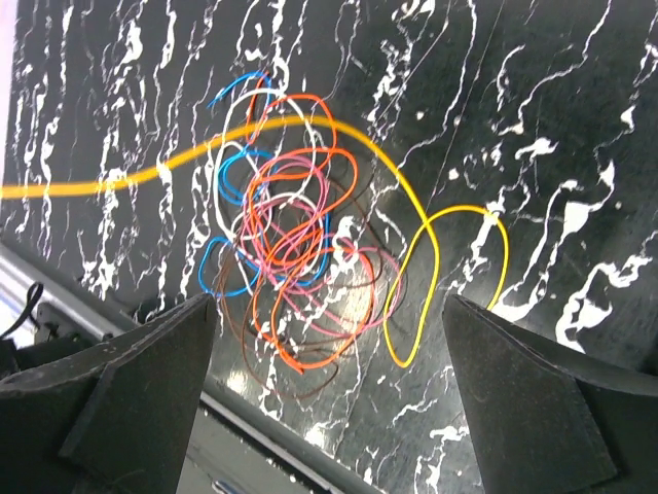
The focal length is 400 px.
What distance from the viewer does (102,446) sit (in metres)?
0.08

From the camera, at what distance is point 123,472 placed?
0.08m

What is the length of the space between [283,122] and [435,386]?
243 mm

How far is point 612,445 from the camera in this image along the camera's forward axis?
61mm

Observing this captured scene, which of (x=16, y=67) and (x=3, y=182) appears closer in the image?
(x=16, y=67)

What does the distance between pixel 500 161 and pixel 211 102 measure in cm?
26.0

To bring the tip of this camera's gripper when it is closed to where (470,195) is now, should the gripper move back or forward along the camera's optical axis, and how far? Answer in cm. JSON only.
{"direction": "forward", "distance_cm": 12.5}

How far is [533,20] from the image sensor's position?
0.811ft

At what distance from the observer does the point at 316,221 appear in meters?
0.33

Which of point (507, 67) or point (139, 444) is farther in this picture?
point (507, 67)

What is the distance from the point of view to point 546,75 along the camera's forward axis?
0.809ft

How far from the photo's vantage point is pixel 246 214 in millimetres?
363

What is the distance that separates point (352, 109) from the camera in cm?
30.9

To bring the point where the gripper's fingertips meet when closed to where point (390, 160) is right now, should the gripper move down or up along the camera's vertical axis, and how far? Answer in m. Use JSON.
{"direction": "up", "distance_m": 0.087}

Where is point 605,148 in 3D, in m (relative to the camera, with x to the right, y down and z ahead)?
(0.161, -0.061, 0.236)

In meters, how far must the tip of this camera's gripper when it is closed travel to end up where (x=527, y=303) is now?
0.17

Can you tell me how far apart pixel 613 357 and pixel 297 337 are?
0.23m

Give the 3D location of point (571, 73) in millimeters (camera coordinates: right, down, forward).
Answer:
(144, -107, 240)

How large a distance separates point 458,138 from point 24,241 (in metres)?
0.59

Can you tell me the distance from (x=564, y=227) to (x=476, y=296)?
7.1 centimetres

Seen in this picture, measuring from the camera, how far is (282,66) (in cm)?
33.4

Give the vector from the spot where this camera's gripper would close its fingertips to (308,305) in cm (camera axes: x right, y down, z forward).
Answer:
(-1.9, 2.6, 19.4)

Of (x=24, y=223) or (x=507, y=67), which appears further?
(x=24, y=223)

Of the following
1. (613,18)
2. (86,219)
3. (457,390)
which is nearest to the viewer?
(613,18)

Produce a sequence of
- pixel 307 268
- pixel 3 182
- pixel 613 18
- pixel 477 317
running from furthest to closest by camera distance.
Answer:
pixel 3 182
pixel 307 268
pixel 613 18
pixel 477 317

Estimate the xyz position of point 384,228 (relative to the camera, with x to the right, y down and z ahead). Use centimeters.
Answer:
(3.9, -1.7, 30.5)

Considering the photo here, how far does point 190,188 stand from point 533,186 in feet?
0.99
